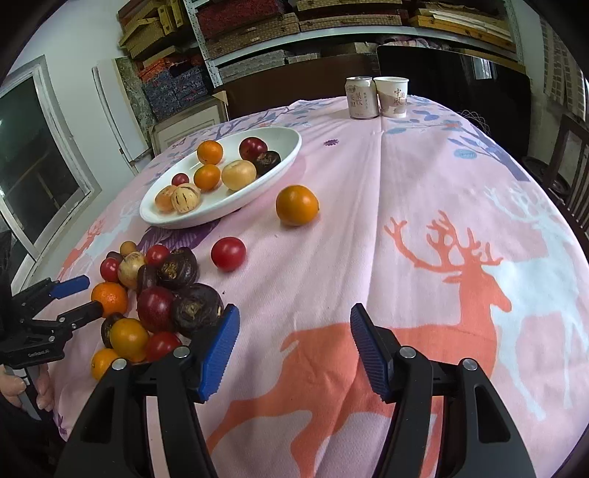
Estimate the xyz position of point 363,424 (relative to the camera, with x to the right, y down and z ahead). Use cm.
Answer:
(3.5, 9.1, 8.9)

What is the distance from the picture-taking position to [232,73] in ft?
3.245

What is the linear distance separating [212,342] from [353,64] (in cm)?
127.2

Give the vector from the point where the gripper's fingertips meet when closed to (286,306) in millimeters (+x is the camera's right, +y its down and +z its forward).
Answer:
(-8, 2, 23)

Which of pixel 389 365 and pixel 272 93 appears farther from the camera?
pixel 272 93

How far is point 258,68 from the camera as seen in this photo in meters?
0.958

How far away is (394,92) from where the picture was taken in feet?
1.071

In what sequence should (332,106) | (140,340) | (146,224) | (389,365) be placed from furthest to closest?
(332,106)
(146,224)
(140,340)
(389,365)

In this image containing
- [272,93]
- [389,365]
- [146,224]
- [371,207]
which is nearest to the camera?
[389,365]

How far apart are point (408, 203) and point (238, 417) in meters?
0.216

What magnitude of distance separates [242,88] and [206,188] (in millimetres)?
1123

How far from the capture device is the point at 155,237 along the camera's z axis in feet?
0.880

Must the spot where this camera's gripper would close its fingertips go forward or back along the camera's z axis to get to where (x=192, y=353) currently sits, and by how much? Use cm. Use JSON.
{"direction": "back", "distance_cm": 5.6}

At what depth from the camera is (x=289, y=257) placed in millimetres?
186

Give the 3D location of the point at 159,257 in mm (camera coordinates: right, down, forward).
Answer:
(-136, 7, 196)

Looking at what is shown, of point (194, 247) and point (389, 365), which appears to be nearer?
point (389, 365)

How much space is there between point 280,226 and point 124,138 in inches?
62.91

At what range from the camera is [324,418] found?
0.097 m

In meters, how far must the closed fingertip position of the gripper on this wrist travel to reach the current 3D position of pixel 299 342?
0.020

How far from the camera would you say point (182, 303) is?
147mm

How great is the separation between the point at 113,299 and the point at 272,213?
191 mm

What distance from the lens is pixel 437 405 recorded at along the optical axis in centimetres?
8.3

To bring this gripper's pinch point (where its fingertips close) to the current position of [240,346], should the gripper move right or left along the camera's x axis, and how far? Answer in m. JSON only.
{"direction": "left", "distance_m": 0.038}

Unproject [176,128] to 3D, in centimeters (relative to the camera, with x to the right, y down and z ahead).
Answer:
(-77.9, -79.2, 116.7)

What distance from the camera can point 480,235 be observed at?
0.146m

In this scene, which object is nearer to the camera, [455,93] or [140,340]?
[140,340]

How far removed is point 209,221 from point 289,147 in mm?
148
